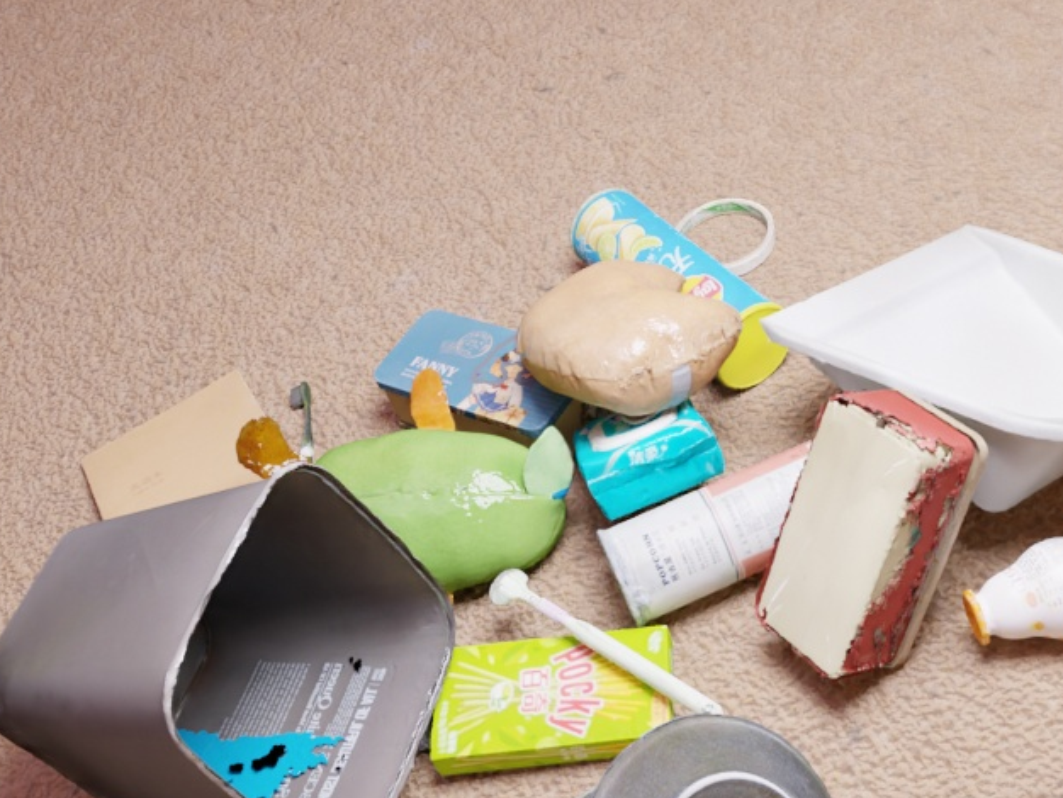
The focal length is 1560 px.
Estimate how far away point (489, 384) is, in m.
1.169
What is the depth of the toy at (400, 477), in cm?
110.9
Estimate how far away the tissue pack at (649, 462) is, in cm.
109.0
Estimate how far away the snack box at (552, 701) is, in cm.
101.3
